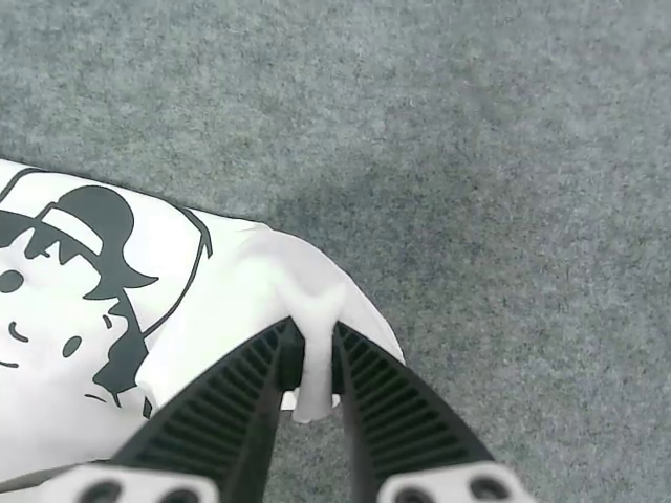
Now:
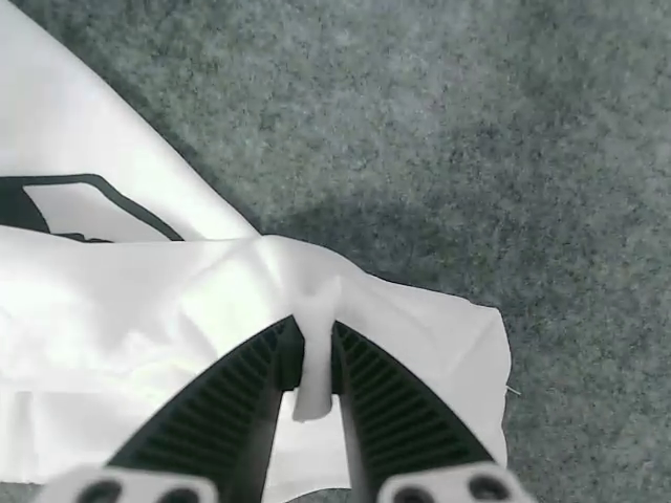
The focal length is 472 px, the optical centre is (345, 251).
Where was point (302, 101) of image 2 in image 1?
[106, 156]
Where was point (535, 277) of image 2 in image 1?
[314, 233]
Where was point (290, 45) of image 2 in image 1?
[87, 122]
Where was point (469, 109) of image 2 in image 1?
[228, 132]
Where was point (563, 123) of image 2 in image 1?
[299, 125]
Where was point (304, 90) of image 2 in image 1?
[105, 149]
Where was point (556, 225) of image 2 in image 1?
[317, 194]
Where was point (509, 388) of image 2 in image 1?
hidden
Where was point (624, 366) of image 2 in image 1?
[401, 278]
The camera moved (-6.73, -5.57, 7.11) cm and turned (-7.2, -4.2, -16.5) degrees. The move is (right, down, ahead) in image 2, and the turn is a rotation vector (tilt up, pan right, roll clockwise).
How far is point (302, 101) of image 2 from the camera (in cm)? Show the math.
Match in image 1: (106, 156)
Lens distortion: small
Corrected for the turn = (106, 156) rotated by (7.2, 4.2, 16.5) degrees = (184, 36)
Shift in x = 184 − 302 = -118 px
Pixels from centre = 184 − 345 = -161 px
Depth = (focal length × move right − pixels from centre × move ahead) / shift = (472 × (-6.73) − (-161) × 7.11) / (-118) = (-3176.56 − (-1144.71)) / (-118) = -2031.85 / (-118) = 17.2 cm
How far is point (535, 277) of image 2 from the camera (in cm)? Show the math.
Match in image 1: (314, 233)
Lens distortion: small
Corrected for the turn = (314, 233) rotated by (7.2, 4.2, 16.5) degrees = (363, 171)
Shift in x = 363 − 535 = -172 px
Pixels from centre = 363 − 345 = 18 px
Depth = (focal length × move right − pixels from centre × move ahead) / shift = (472 × (-6.73) − 18 × 7.11) / (-172) = (-3176.56 − 127.98) / (-172) = -3304.54 / (-172) = 19.2 cm
